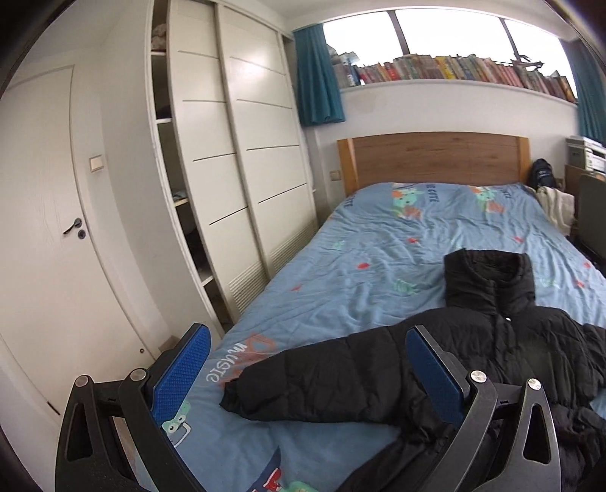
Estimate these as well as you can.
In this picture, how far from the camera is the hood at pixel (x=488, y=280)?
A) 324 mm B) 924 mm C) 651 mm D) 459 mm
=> D) 459 mm
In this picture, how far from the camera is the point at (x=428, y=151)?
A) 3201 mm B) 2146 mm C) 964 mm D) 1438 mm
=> D) 1438 mm
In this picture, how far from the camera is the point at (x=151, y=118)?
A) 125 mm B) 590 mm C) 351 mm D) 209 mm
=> B) 590 mm
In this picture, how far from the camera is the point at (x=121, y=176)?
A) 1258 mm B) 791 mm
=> B) 791 mm
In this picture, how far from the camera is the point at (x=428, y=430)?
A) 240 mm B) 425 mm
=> A) 240 mm
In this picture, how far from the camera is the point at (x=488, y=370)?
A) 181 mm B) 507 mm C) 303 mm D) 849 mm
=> C) 303 mm
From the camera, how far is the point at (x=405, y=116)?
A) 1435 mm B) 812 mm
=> A) 1435 mm
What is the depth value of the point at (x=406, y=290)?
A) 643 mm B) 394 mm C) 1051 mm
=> A) 643 mm
